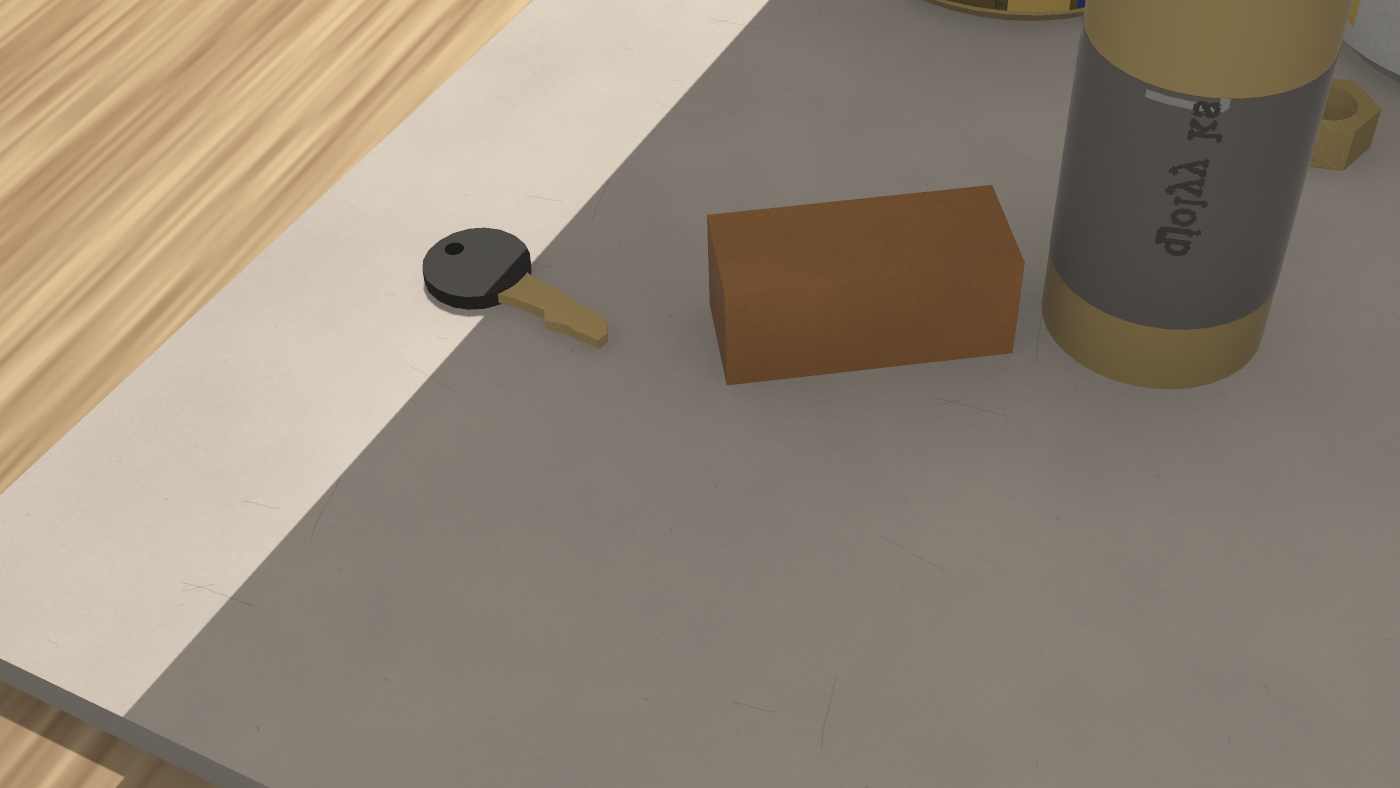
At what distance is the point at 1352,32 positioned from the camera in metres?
0.390

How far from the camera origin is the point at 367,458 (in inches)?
12.45

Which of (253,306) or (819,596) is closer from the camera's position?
(819,596)

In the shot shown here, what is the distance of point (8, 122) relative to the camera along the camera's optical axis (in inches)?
16.12

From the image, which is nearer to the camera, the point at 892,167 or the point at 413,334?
the point at 413,334

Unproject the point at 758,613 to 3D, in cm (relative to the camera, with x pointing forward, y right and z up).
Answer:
(28.8, 1.0, -3.6)

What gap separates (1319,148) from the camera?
367mm

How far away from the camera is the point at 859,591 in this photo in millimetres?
291

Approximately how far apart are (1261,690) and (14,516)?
21.4cm

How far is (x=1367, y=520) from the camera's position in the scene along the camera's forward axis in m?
0.299

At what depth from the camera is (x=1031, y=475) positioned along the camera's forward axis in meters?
0.309

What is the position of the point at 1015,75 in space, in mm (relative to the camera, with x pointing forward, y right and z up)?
(398, 72, 73)

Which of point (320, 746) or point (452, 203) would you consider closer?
point (320, 746)

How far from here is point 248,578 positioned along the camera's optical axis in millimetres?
297

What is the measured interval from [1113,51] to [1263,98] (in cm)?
2.5

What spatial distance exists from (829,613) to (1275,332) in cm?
11.1

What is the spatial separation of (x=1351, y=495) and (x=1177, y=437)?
0.031 m
